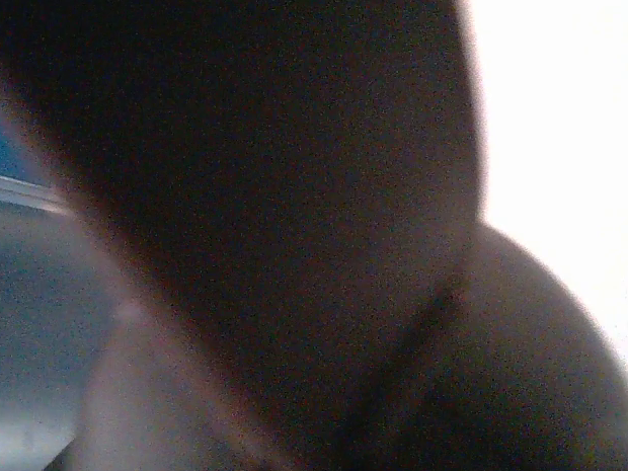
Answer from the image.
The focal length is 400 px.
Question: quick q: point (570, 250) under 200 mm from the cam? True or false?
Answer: True

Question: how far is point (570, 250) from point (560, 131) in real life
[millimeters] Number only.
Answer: 46

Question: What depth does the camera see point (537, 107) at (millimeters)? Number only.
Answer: 156

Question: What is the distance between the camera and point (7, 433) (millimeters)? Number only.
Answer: 216

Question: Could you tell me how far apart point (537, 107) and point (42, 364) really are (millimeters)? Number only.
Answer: 285

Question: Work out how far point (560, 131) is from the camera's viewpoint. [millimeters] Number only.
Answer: 147

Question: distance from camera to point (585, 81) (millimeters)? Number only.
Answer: 144

